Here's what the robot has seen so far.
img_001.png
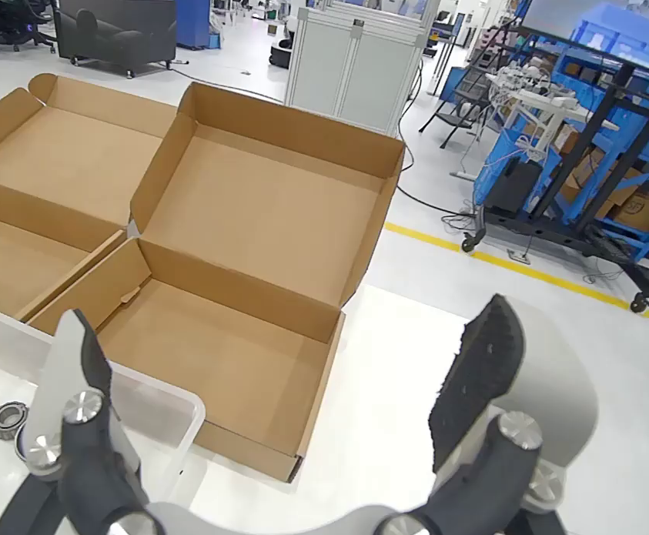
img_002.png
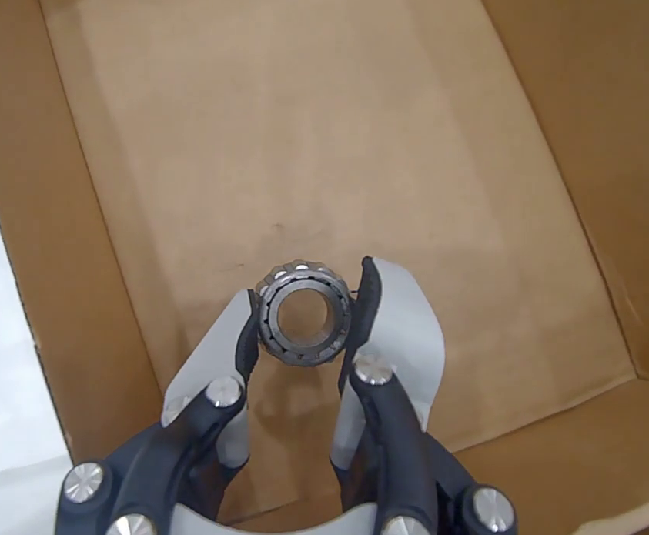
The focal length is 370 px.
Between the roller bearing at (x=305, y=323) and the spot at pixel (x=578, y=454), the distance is 10.7 cm.
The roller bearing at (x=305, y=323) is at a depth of 15.4 cm.
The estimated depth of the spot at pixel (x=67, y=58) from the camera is 16.9 cm.
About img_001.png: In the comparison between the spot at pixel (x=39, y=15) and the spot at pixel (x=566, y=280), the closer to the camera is the spot at pixel (x=566, y=280).
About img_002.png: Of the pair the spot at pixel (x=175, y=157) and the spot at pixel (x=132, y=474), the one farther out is the spot at pixel (x=175, y=157).
